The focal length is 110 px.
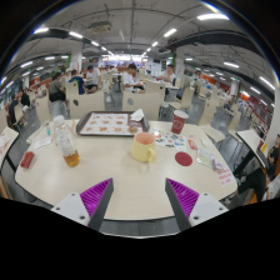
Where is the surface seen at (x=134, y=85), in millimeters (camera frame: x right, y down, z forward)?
(-139, -1290, 2387)

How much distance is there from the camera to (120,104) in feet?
10.11

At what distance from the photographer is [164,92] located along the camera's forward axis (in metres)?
1.75

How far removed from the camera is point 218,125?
9.084 ft

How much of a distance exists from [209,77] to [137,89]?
719.5cm

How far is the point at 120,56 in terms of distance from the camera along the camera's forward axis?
601.4 cm

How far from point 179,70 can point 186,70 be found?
44.35 inches

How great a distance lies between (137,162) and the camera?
44.0cm

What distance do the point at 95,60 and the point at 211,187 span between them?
866.7 centimetres

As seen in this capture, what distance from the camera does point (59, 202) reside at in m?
0.24

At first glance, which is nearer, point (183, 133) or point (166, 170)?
point (166, 170)

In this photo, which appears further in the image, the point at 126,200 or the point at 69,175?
the point at 69,175

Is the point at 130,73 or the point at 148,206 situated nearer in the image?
the point at 148,206

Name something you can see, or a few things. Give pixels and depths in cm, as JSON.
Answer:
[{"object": "pale yellow pitcher", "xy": [145, 146], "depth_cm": 40.1}, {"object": "table", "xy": [125, 187], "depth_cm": 34.5}, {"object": "round white worktop", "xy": [119, 182], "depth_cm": 36.2}, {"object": "red cup", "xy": [179, 121], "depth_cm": 59.3}]

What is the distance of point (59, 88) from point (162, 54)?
23.948 ft

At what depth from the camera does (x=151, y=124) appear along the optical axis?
2.341ft

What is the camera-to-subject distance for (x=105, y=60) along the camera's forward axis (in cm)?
594.3

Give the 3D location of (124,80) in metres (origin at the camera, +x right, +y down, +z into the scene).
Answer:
(-0.376, -1.405, 2.316)
